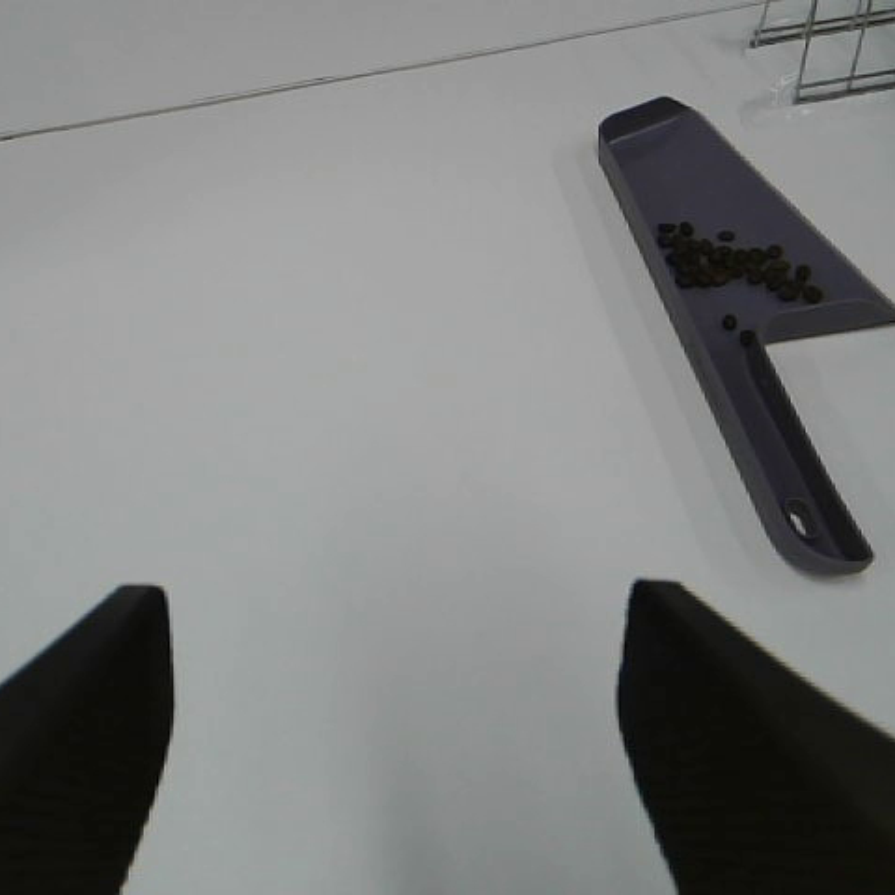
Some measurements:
Query: Sideways adjustment for the grey-purple dustpan at pixel (771,399)? I need it in mm.
Result: Right 187 millimeters.
Query: From the tips of the fingers, how far forward along the approach axis is the grey-purple dustpan at pixel (771,399)? I need it in mm.
Result: 314 millimeters.
